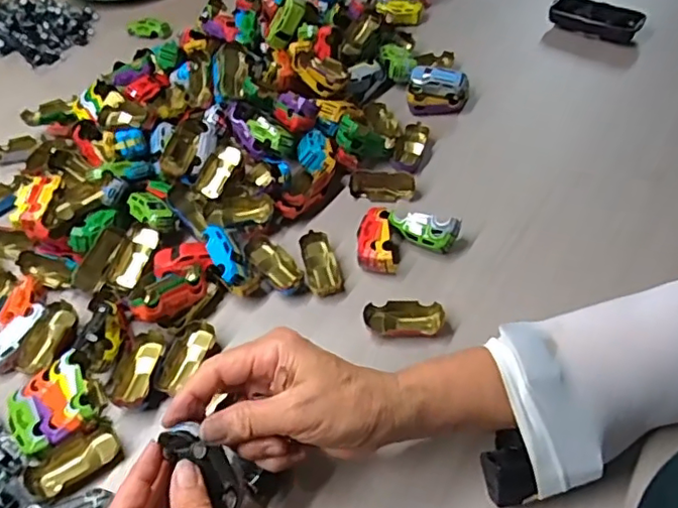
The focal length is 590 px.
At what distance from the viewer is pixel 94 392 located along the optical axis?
1.546ft

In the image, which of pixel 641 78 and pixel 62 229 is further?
pixel 641 78

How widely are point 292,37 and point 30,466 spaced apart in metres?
0.514

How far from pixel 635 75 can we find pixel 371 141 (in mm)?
340

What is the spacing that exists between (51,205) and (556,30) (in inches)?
24.16

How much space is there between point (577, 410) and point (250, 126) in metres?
0.417

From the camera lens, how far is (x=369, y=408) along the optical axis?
0.342 meters

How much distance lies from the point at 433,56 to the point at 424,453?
0.489 metres

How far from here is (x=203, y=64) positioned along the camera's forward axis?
673mm

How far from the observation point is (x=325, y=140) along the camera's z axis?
59.9cm

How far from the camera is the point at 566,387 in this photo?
14.32 inches

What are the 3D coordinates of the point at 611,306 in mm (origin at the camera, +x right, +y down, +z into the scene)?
(184, 36, 394)

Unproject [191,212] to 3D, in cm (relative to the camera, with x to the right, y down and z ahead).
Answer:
(-14.6, -4.1, 57.9)

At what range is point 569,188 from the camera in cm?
66.7

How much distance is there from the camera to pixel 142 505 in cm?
32.0

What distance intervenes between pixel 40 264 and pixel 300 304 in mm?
256

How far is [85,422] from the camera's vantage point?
43.3cm

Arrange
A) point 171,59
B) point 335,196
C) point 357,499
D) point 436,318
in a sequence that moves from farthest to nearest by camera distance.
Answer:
point 171,59 > point 335,196 > point 436,318 > point 357,499

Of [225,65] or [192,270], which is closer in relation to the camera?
[192,270]

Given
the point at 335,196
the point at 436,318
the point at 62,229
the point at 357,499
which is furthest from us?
the point at 335,196

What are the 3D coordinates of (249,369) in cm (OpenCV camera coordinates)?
(-5.4, 7.0, 35.4)

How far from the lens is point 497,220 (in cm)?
54.8
